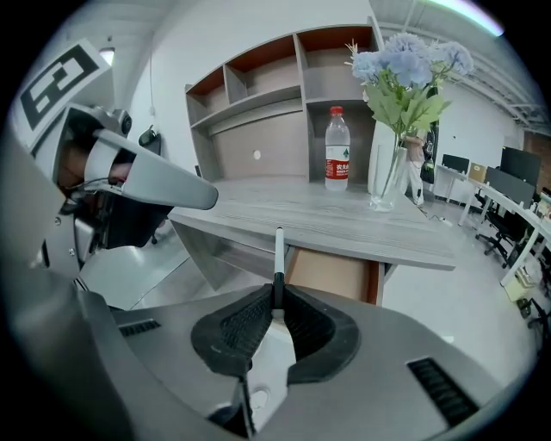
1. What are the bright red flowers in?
The flowers are pale blue, not red; they're in a clear vase.
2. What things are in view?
A desk with shelves and an open drawer, a bottle, a vase of flowers, a robot gripper, and office desks with monitors and chairs behind.
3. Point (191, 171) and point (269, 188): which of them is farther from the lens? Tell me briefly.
Point (191, 171) sits farther back.
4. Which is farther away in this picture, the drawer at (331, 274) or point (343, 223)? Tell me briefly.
The drawer at (331, 274) is the farther one.
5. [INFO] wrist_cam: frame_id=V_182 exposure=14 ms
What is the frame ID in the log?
V_182
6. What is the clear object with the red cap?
a plastic bottle
